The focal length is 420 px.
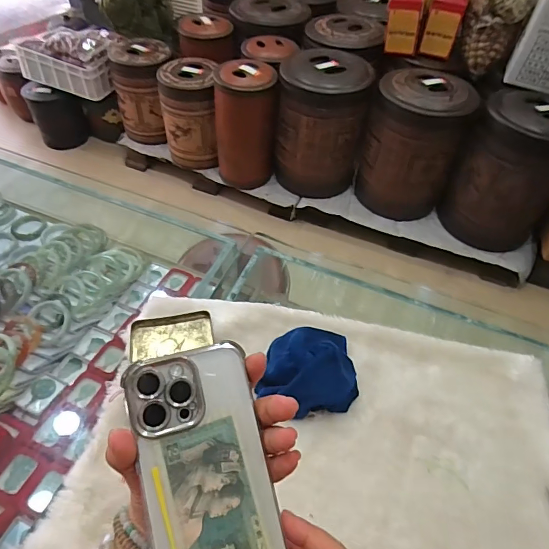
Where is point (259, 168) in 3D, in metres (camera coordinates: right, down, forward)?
(-0.067, -0.491, 1.938)

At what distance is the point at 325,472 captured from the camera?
0.48 m

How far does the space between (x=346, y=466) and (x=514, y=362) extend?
0.29 metres

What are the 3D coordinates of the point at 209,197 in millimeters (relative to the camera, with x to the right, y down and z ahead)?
(-340, -404, 2208)

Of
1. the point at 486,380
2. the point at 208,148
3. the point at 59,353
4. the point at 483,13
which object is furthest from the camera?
the point at 208,148

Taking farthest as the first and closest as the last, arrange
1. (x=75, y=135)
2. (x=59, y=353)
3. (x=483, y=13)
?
(x=75, y=135) > (x=483, y=13) > (x=59, y=353)

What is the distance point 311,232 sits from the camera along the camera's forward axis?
1981 mm

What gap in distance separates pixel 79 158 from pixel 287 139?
1305mm

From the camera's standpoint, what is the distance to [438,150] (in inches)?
63.80

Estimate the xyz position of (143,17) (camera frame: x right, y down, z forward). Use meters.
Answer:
(-0.654, -1.286, 2.102)

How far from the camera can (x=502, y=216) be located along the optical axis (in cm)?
165.4

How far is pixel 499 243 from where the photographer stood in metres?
1.76

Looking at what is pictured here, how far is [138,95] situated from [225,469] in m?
2.07

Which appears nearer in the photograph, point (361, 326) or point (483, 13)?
point (361, 326)

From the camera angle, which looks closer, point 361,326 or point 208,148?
point 361,326

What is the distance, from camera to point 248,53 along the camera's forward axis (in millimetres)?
1857

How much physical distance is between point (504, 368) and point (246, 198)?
165.9cm

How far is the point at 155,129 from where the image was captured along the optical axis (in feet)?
6.81

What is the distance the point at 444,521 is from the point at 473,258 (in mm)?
1578

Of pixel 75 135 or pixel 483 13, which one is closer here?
pixel 483 13

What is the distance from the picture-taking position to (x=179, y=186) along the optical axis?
223.1 centimetres

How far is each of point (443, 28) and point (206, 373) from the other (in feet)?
6.10

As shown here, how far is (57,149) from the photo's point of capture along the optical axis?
2.36m
